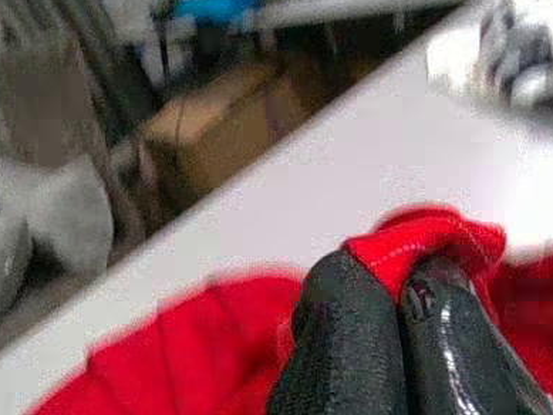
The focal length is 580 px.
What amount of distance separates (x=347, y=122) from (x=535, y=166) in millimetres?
303

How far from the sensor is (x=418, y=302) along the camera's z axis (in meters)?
0.071

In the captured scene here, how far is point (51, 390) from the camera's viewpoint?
52.9 cm

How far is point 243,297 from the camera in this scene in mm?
463

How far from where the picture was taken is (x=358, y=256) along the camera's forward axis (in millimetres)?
81

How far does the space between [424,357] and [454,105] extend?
2.271 ft

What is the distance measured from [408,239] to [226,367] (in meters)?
0.355

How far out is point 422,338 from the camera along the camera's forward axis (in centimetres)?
6.6

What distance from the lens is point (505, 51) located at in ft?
2.102

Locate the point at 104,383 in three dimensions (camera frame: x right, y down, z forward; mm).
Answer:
(-131, 136, 458)

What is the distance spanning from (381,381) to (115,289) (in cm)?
62.2

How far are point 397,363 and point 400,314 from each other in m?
0.011

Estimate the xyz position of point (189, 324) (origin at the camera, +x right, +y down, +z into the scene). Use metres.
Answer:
(-0.068, 0.094, 0.471)

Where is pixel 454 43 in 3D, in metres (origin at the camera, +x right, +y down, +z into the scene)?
(0.249, -0.230, 0.805)

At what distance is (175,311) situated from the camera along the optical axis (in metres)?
0.497

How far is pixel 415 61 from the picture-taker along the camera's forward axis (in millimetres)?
870

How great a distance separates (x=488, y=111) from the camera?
0.659 meters

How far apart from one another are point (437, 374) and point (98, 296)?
2.061ft
